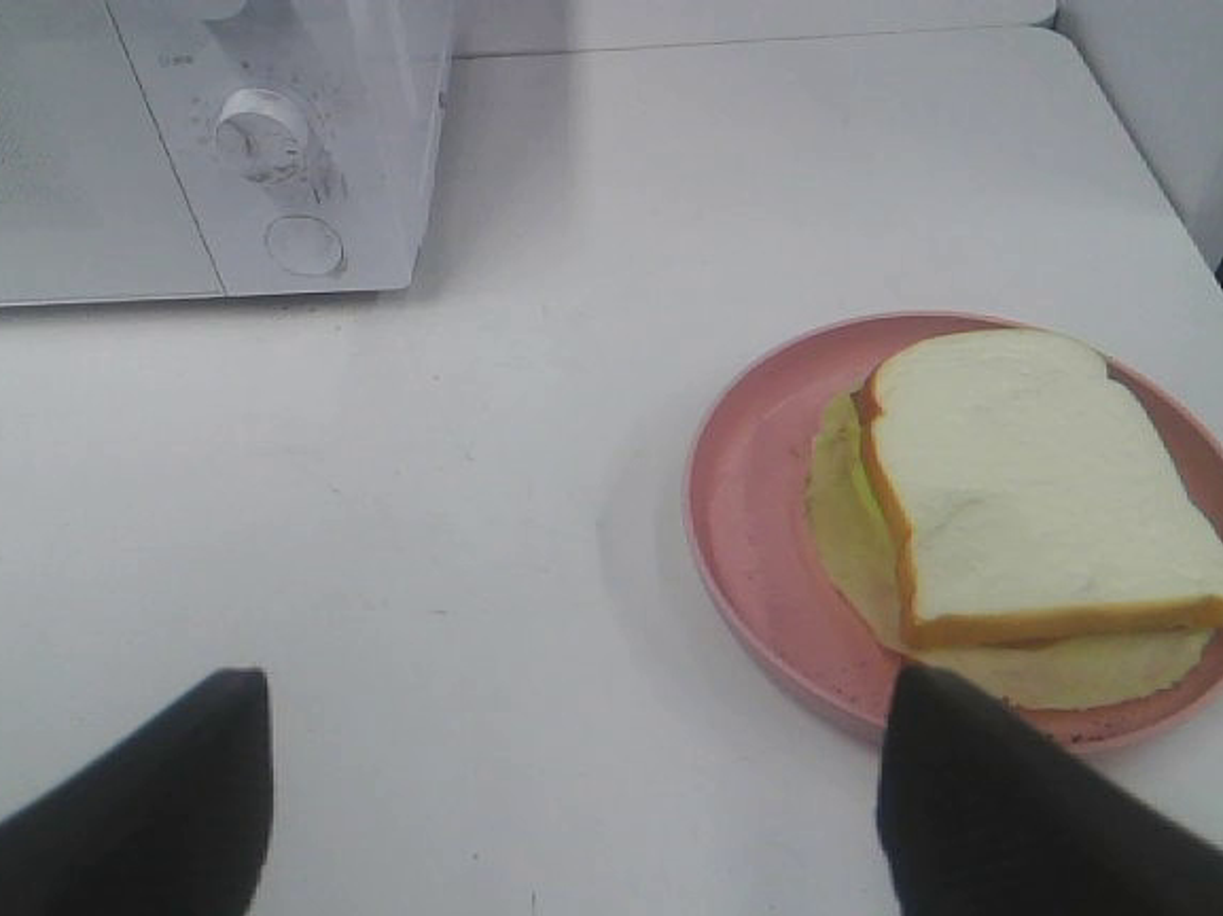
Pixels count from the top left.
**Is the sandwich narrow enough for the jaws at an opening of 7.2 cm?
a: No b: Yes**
a

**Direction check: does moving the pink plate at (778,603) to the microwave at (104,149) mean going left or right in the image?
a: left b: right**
a

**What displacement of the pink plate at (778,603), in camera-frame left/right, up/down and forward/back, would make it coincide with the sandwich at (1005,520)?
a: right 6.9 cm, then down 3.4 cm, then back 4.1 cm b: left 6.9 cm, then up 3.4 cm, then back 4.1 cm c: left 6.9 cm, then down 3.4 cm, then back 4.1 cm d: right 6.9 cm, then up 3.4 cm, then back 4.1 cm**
d

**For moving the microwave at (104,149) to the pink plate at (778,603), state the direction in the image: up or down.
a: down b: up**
a

